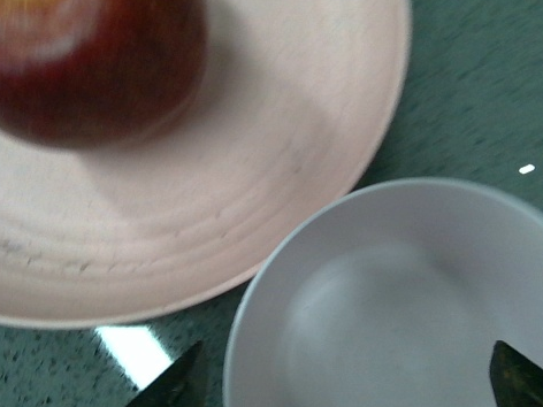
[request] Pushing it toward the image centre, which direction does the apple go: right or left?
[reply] Right
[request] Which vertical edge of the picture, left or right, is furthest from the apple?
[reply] Right
